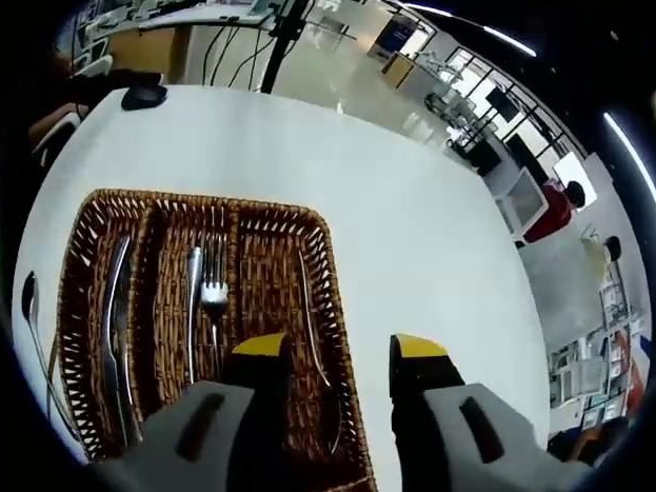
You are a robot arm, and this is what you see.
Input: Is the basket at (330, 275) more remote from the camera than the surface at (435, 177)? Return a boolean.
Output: false
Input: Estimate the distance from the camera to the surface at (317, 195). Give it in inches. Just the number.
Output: 11.4
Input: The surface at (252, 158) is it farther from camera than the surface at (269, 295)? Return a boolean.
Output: true
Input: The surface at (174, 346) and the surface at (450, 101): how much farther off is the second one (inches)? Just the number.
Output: 152.3
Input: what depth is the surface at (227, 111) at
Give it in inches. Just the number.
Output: 11.8
